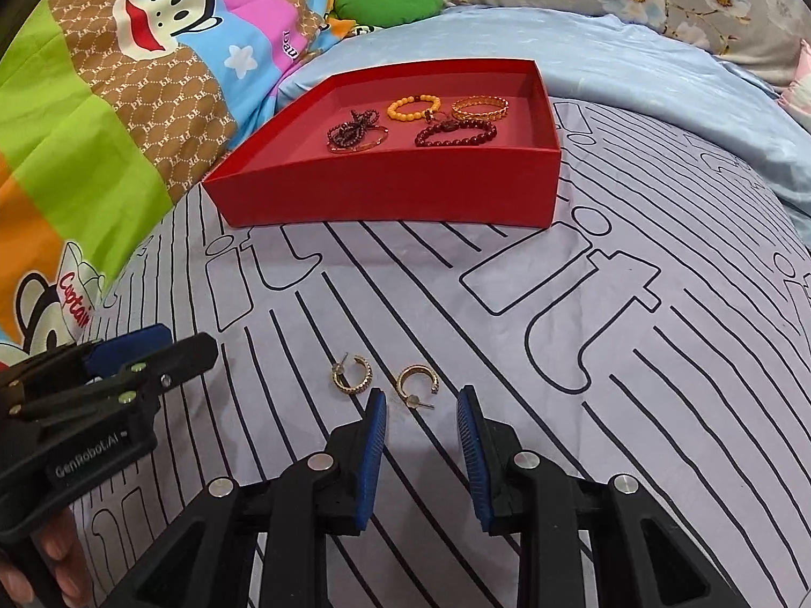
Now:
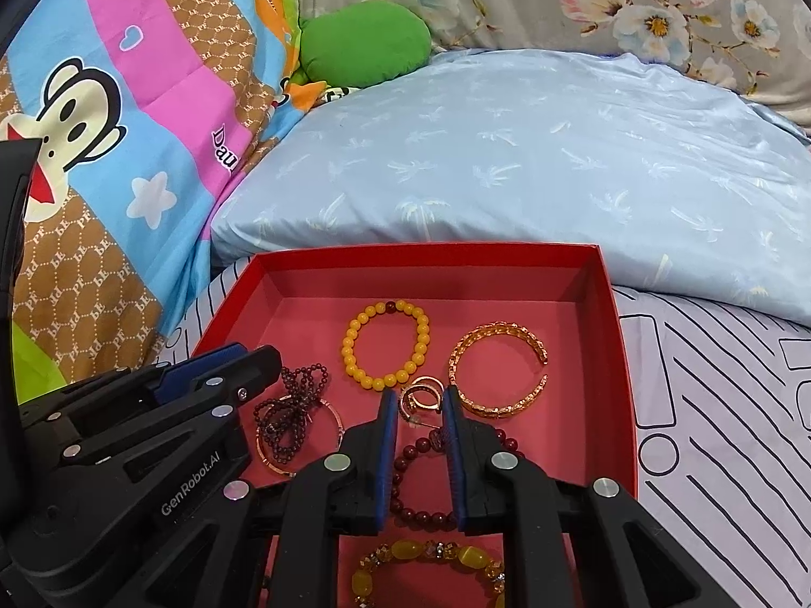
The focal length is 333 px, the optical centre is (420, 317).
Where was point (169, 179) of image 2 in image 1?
[253, 52]
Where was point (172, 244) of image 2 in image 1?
[250, 92]
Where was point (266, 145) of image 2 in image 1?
[315, 52]
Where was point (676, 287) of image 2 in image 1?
[591, 95]
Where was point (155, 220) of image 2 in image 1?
[241, 73]
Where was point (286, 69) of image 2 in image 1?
[327, 7]
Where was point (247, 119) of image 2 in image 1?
[303, 31]
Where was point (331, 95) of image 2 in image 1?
[360, 30]
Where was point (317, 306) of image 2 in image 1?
[366, 105]
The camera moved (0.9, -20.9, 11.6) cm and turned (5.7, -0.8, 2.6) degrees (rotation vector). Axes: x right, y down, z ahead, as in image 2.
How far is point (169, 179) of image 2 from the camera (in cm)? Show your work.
Match in image 1: (253, 52)
Lens distortion: too large to triangulate
Depth ≈ 26.7 cm
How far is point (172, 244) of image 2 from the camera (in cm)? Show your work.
Match in image 1: (250, 92)
Lens distortion: too large to triangulate
Depth ≈ 28.4 cm
